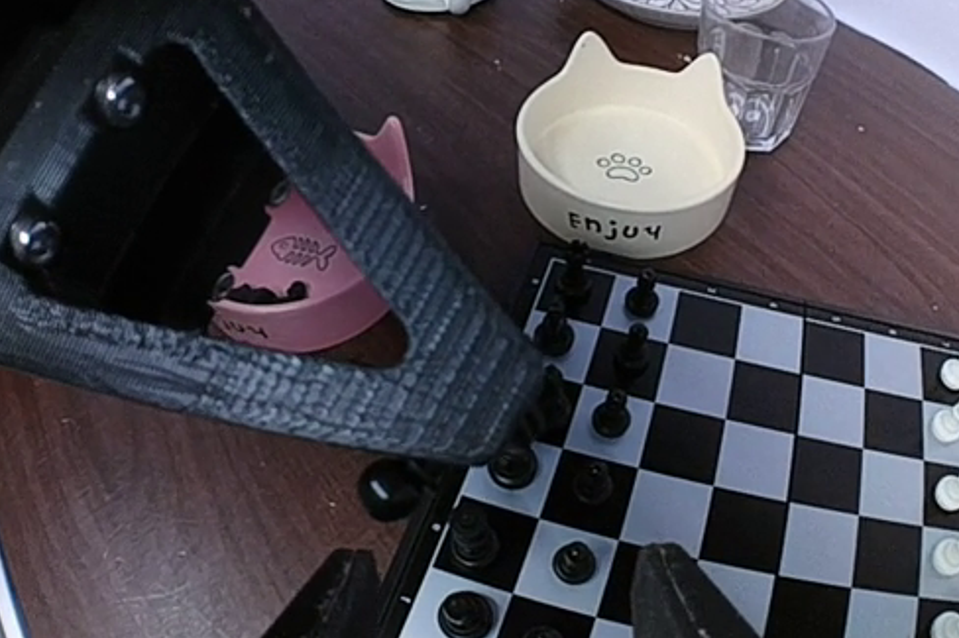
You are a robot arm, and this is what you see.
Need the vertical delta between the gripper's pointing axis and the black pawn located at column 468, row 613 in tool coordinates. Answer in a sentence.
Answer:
In the gripper frame, the vertical correction needed to align with the black pawn located at column 468, row 613 is 0.120 m down.
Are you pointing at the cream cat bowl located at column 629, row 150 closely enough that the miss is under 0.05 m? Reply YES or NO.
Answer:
NO.
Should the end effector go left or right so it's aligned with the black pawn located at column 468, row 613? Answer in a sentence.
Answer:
Horizontally, the black pawn located at column 468, row 613 is offset from the gripper to the left.
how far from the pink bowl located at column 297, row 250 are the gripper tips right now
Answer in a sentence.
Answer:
The distance separating the pink bowl located at column 297, row 250 from the fingertips is 0.276 m.
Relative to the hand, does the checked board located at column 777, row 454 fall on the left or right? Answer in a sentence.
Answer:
The lateral correction needed for the checked board located at column 777, row 454 is to the right.
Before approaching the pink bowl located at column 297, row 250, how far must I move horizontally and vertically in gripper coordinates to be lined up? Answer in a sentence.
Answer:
To line the gripper up with the pink bowl located at column 297, row 250 in its own frame, it should move 0.108 m left and 0.063 m down.
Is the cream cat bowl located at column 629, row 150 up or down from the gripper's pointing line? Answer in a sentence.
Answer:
In the tool frame, pointing straight at the cream cat bowl located at column 629, row 150 requires the gripper to move down.
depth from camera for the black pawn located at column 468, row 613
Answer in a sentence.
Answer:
In this image, the depth of the black pawn located at column 468, row 613 is roughly 0.206 m.
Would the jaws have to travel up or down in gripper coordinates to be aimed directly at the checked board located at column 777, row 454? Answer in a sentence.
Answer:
In gripper coordinates, pointing straight at the checked board located at column 777, row 454 requires the gripper to move down.
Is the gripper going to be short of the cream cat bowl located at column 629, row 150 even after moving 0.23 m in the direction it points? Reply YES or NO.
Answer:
YES.
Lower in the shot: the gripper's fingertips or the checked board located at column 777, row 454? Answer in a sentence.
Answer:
The gripper's fingertips are lower in the shot.
